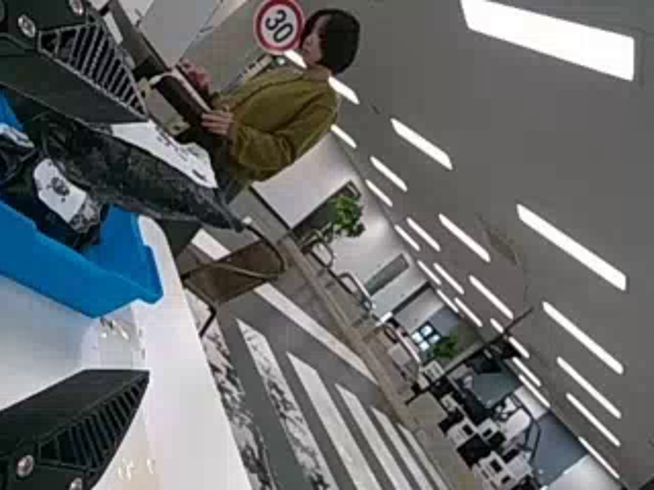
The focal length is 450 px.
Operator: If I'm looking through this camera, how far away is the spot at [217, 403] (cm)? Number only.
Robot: 59
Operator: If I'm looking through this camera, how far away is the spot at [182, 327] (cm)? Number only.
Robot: 67
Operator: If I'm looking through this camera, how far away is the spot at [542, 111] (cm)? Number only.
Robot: 327
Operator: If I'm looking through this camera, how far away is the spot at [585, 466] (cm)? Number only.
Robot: 751
